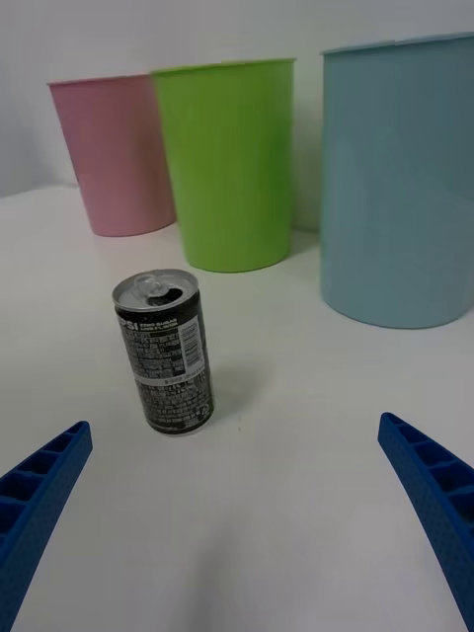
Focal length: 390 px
How far away from the viewer does the can at <164, 354> sit?
231 mm

how much behind the spot at <202, 126> is the spot at <305, 189>
167 mm

Of the spot at <90, 306> and the spot at <452, 328>, which sits deeper in the scene?
The spot at <90, 306>

Depth estimate for the spot at <197, 34>, please.
556 mm

